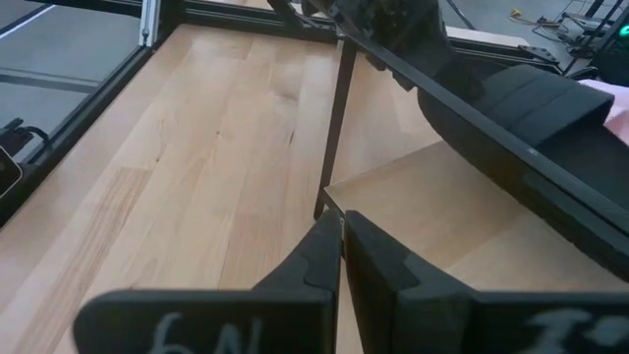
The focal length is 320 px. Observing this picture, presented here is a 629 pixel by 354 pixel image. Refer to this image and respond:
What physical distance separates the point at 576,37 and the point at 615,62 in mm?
657

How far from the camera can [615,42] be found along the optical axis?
2.78 meters

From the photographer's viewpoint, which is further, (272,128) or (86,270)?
(272,128)

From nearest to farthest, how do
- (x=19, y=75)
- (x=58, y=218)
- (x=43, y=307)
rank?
1. (x=43, y=307)
2. (x=58, y=218)
3. (x=19, y=75)

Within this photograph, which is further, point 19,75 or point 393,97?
point 19,75

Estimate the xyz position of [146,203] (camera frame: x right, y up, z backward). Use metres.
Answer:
(-0.158, -0.027, -0.302)

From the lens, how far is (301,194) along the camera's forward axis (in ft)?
1.09

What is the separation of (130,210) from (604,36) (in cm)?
410.1

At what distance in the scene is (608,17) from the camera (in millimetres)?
3257

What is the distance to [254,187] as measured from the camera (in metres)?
0.33

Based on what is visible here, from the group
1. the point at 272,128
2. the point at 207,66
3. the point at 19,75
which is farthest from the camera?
the point at 19,75

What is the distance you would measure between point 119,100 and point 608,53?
12.756 ft

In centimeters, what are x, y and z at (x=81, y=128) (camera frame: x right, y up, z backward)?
(-26.4, 5.3, -35.9)

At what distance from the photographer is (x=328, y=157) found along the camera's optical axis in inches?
10.18

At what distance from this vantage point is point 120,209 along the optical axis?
0.958ft

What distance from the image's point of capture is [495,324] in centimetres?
3.4

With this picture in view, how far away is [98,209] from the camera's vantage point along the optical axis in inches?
11.39

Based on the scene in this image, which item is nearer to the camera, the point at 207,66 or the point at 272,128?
the point at 272,128

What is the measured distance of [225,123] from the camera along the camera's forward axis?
1.302ft

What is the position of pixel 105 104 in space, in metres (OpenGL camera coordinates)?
(-0.262, 0.089, -0.398)

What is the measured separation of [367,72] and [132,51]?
1.218ft

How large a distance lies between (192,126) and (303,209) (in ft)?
0.59

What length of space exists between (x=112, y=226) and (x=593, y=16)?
485.5 cm
